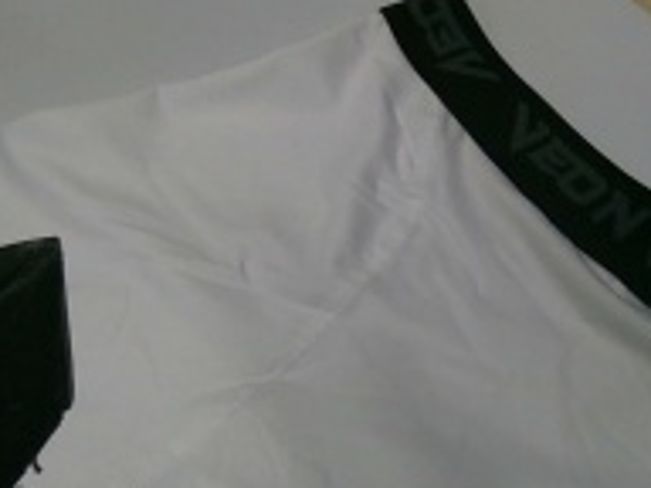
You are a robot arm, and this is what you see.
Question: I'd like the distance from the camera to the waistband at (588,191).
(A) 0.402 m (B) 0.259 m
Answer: B

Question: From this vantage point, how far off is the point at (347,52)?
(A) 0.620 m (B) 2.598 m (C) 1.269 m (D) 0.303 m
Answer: D

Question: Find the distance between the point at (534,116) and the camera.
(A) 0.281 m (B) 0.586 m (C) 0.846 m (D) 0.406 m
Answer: A

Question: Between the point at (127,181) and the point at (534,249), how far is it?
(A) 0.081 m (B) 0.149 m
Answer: B

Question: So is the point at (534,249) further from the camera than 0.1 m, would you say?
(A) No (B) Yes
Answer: B

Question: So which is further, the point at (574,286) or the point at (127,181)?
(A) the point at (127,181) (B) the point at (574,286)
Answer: A

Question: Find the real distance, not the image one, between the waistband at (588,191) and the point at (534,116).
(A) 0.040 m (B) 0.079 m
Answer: A

